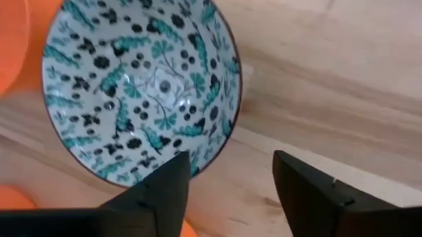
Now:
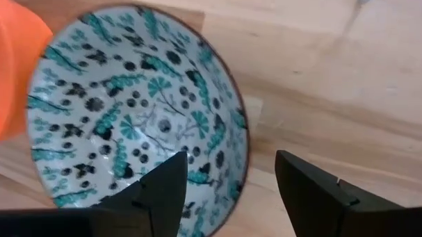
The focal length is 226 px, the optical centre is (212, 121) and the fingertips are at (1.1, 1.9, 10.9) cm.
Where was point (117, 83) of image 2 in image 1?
[123, 43]
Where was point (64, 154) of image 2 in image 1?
[73, 104]
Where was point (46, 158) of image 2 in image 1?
[58, 104]
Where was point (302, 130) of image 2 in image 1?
[284, 94]
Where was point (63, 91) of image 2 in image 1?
[76, 45]
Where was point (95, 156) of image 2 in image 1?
[100, 109]
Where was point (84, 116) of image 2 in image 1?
[92, 72]
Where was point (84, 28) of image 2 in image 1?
out of view
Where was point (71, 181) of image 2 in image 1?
[78, 127]
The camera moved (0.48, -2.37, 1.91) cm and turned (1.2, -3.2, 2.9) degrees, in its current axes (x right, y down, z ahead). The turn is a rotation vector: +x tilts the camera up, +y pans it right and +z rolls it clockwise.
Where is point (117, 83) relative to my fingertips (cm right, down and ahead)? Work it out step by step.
Same point in image 1: (123, 43)
Lens distortion: small
With the camera's turn undone = (123, 43) rotated by (-1.2, 3.2, -2.9) degrees = (134, 54)
Disparity in y = 54 - 83 = -29 px
Pixels from centre = 54 - 121 = -67 px
Depth = (focal length * move down - pixels from centre * move ahead) / disparity = (226 * (-2.37) - (-67) * 1.91) / (-29) = (-535.62 - (-127.97)) / (-29) = -407.65 / (-29) = 14.1 cm
Right of the camera = (x - centre x) * depth / focal length = (117 - 212) * 14.1 / 226 = -5.9 cm
Down from the camera = (y - centre y) * depth / focal length = (83 - 121) * 14.1 / 226 = -2.4 cm
Offset = (right, down, depth) - fingertips = (-5.9, -2.4, 14.1) - (1.1, 1.9, 10.9) = (-7.0, -4.3, 3.2) cm
Between the fingers? no
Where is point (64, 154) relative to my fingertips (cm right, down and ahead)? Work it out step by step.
Same point in image 1: (73, 104)
Lens distortion: small
With the camera's turn undone = (73, 104) rotated by (-1.2, 3.2, -2.9) degrees = (89, 116)
Disparity in y = 116 - 154 = -38 px
Pixels from centre = 116 - 121 = -5 px
Depth = (focal length * move down - pixels from centre * move ahead) / disparity = (226 * (-2.37) - (-5) * 1.91) / (-38) = (-535.62 - (-9.55)) / (-38) = -526.07 / (-38) = 13.8 cm
Right of the camera = (x - centre x) * depth / focal length = (64 - 212) * 13.8 / 226 = -9.0 cm
Down from the camera = (y - centre y) * depth / focal length = (154 - 121) * 13.8 / 226 = 2.0 cm
Offset = (right, down, depth) - fingertips = (-9.0, 2.0, 13.8) - (1.1, 1.9, 10.9) = (-10.1, 0.1, 2.9) cm
Between the fingers? no
